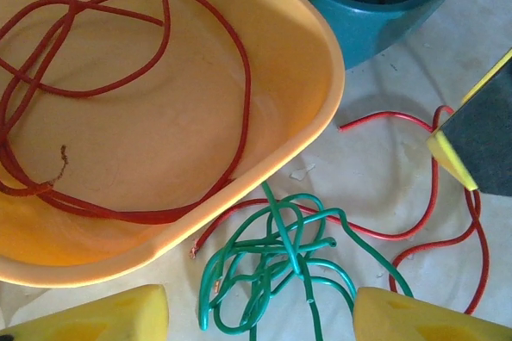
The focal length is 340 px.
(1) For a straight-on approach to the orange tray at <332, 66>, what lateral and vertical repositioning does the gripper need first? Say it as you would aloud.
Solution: Right: three centimetres, up: five centimetres
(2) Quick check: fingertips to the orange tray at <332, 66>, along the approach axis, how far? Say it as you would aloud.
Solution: Eight centimetres
